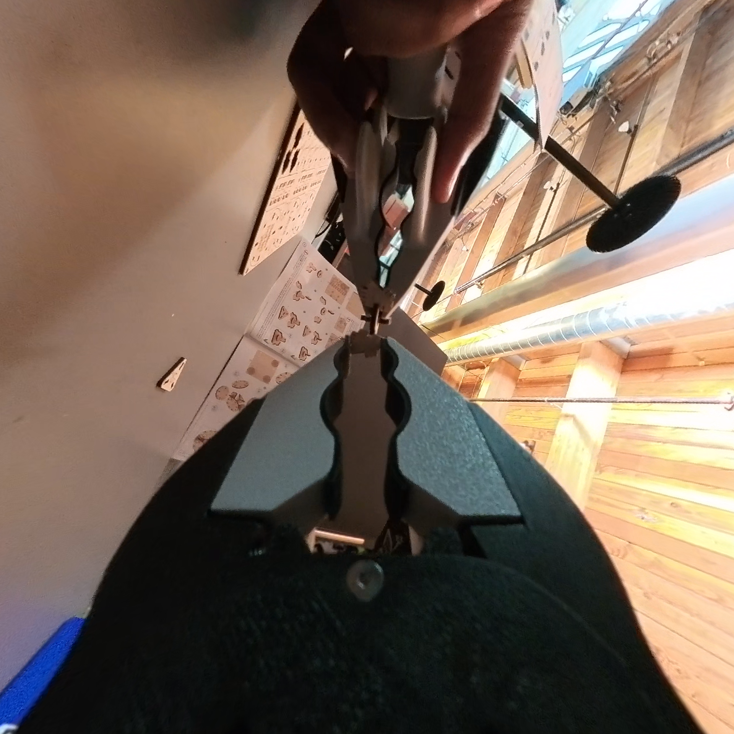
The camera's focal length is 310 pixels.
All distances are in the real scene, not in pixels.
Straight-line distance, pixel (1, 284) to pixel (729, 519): 2983 millimetres.
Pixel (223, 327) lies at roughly 302 millimetres from the camera.
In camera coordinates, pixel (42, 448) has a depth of 127 millimetres.
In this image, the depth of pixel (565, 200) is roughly 4650 millimetres.
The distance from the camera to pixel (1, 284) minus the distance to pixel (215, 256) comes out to -117 millimetres.
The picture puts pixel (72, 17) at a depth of 62 millimetres.
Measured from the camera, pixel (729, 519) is 1822 millimetres away.
